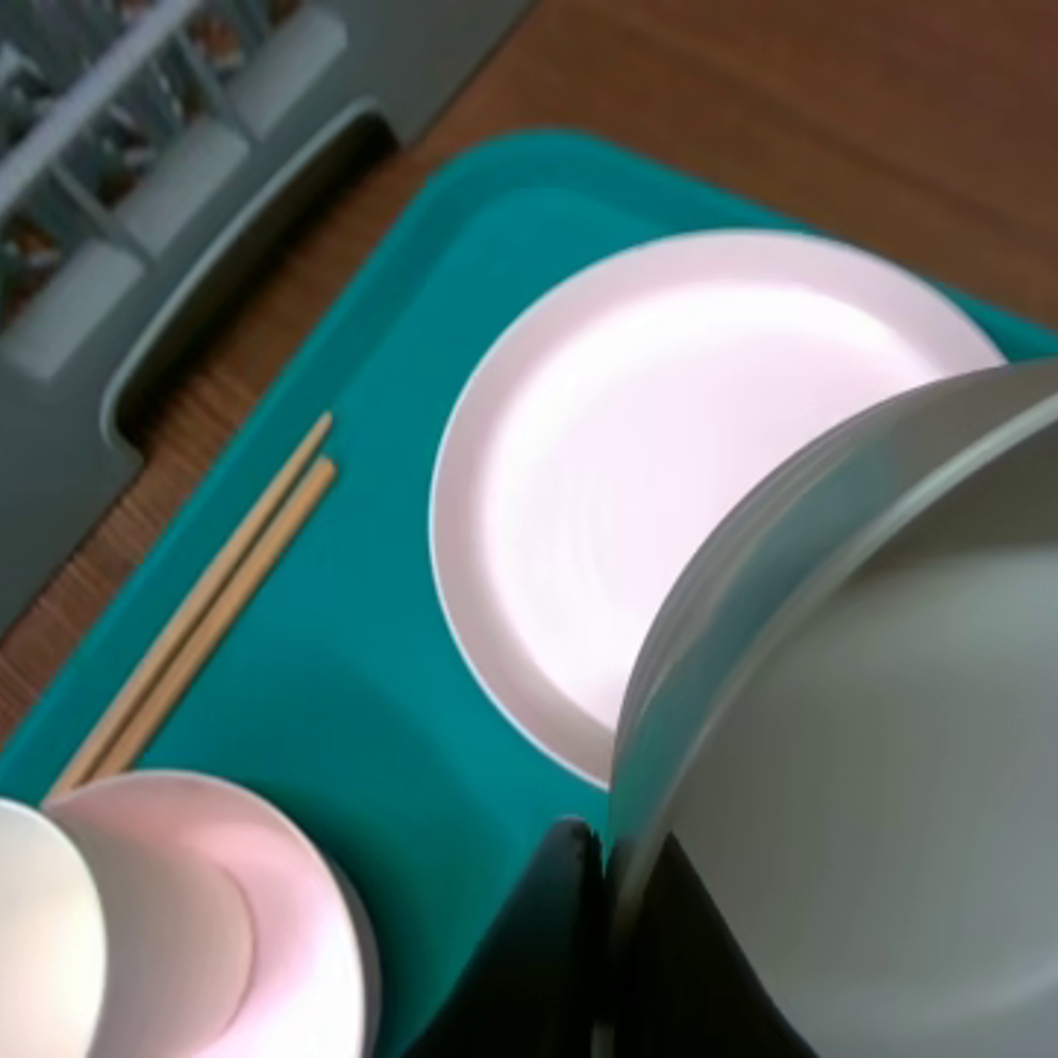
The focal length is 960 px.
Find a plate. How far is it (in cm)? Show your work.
Pixel: (709, 348)
Edges: (464, 655), (846, 247)
Size in pixels = sqrt((846 - 464)**2 + (655 - 247)**2) = 559 px
Actual size ~ 17.5 cm
Distance from the camera = focal length * actual size / size in pixels = 960 * 17.5 / 559 = 30.1 cm
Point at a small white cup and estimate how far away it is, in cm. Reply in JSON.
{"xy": [10, 936], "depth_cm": 19.8}
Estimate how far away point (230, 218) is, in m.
0.319
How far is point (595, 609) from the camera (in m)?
0.289
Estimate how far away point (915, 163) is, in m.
0.343
